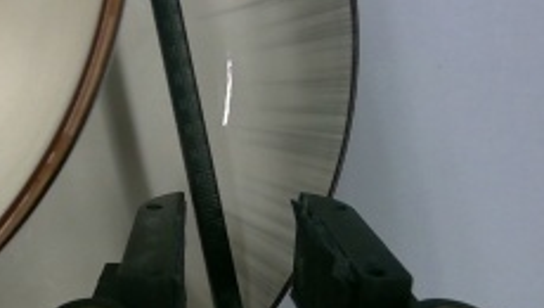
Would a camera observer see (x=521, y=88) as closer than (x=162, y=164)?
No

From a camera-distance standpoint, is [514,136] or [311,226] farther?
[514,136]

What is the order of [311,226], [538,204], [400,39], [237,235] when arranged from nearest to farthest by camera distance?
[311,226] < [237,235] < [400,39] < [538,204]

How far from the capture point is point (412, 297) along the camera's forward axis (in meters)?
0.074

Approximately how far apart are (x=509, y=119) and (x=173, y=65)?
0.401 ft

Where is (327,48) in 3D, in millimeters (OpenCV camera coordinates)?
(11, -22, 117)

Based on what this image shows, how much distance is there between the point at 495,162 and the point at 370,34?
0.194 feet

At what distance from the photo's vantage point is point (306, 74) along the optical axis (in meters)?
0.118

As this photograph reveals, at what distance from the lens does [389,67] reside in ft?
0.515

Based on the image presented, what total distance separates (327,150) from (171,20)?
47 mm

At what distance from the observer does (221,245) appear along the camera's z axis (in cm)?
9.3

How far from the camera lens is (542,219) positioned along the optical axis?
0.182 metres

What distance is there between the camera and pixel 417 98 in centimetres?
16.1

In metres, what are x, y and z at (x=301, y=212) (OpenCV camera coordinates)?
(0.005, 0.011, 0.099)

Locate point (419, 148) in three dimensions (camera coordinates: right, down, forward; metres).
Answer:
(0.043, -0.001, 0.163)

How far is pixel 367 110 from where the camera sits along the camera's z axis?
0.511 ft

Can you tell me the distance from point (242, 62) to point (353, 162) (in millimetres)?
52

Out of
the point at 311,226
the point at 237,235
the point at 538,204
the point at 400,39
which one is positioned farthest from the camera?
the point at 538,204

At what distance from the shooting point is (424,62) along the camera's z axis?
0.528ft

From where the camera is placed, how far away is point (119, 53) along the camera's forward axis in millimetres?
119

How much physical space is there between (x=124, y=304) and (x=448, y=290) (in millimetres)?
130

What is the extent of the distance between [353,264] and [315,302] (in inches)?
0.55

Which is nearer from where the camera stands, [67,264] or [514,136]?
[67,264]
